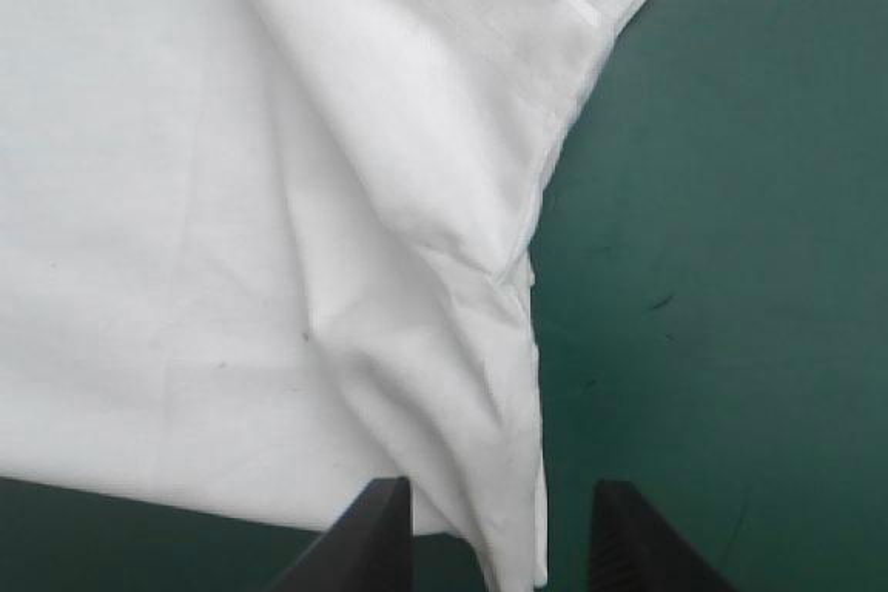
(1) find the forward offset of the cloth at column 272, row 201 from the fingertips along the gripper's pointing direction
Give it in metres. A rough figure will do. Number only.
Solution: 0.13
(2) how much do i slide the jaws over and up or down so they're lined up on the cloth
Give it in metres. A rough figure will do. Number only. Use signs: + is left and down.
Solution: [0.07, -0.03]
